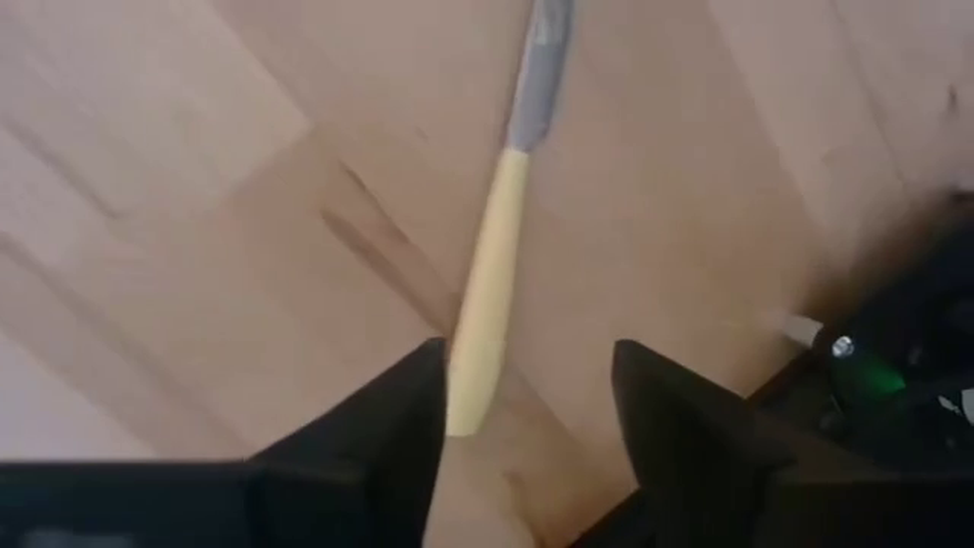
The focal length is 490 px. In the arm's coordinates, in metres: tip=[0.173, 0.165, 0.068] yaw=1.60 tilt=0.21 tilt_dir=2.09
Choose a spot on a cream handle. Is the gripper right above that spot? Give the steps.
Cream handle: at (484, 306)
Going straight down, the gripper lands at: (474, 264)
Offset right in the picture ≈ 0.005 m
Offset up in the picture ≈ -0.017 m
Picture right, in the arm's axes = (cos(yaw), sin(yaw)) = (cos(1.60), sin(1.60)) = (-0.029, 1.000)
Picture up, in the arm's axes = (-sin(yaw), cos(yaw)) = (-1.000, -0.029)
Move = offset right × picture right + offset up × picture up = 0.005 × (-0.029, 1.000) + (-0.017) × (-1.000, -0.029) = (0.017, 0.005) m
New position = tip + move = (0.173, 0.165) + (0.017, 0.005) = (0.190, 0.170) m
Length of the move = √(0.017² + 0.005²) = 0.018 m
Lined up (within 0.02 m)? 0.018 < 0.02, so yes
